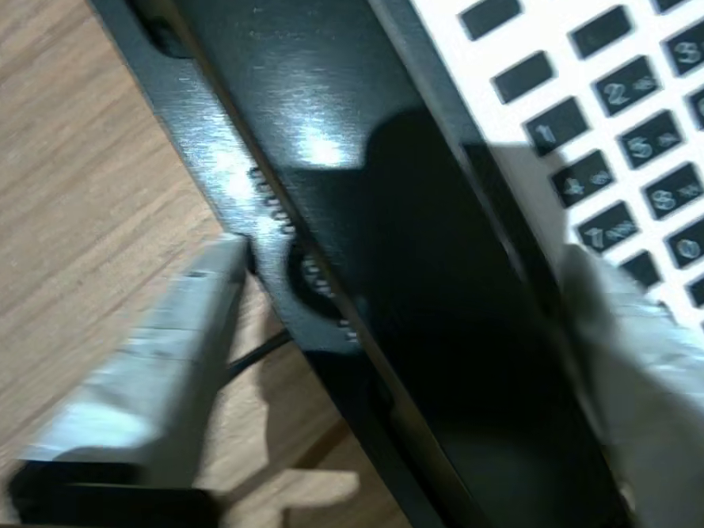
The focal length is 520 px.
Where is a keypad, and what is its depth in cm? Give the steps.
Location: (665, 148)
Edges: (626, 154), (675, 125)
Apparent size = sqrt((675 - 626)**2 + (154 - 125)**2) = 57 px
True size ~ 1.3 cm
Depth = focal length * true size / apparent size = 520 * 1.3 / 57 = 11.9 cm
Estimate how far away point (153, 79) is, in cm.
13.0
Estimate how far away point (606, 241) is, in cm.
13.0
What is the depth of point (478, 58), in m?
0.12
